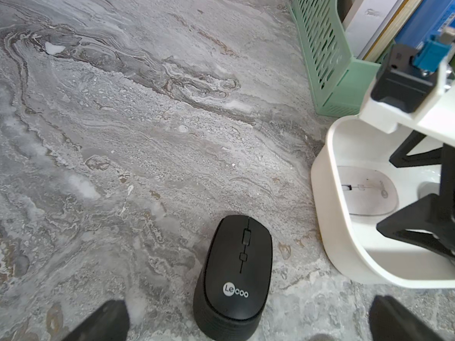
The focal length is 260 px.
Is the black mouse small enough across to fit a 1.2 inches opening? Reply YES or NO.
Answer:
NO
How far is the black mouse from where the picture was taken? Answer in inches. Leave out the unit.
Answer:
7.7
